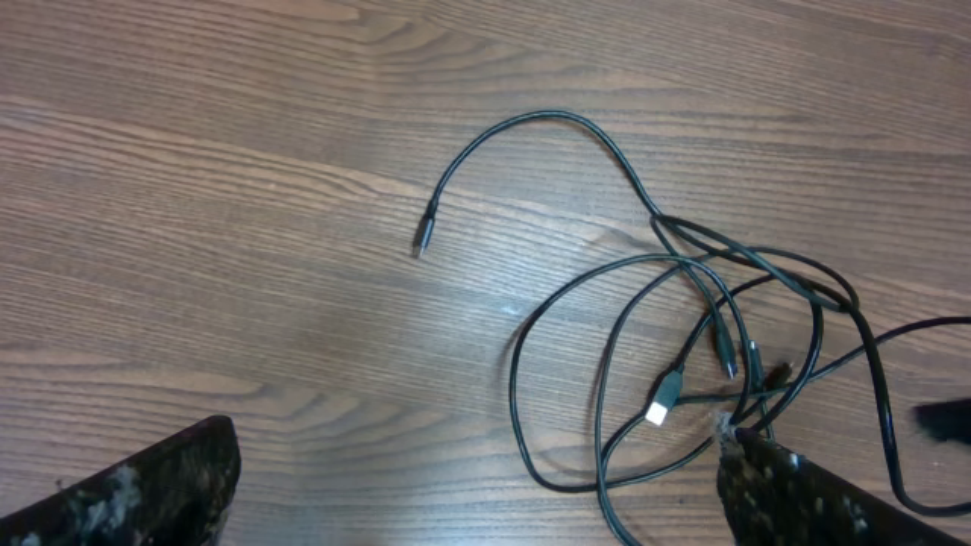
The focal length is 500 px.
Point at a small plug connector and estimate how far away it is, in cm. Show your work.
Location: (665, 393)
Edges: (650, 420), (678, 371)
Size in pixels = sqrt((678 - 650)^2 + (420 - 371)^2) = 56 px
Real size: about 4.2 cm
Distance from the camera = focal length * real size / size in pixels = 500 * 4.2 / 56 = 37.5 cm
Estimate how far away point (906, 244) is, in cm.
40.6
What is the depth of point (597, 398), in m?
0.369
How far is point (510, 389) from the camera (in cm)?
35.8
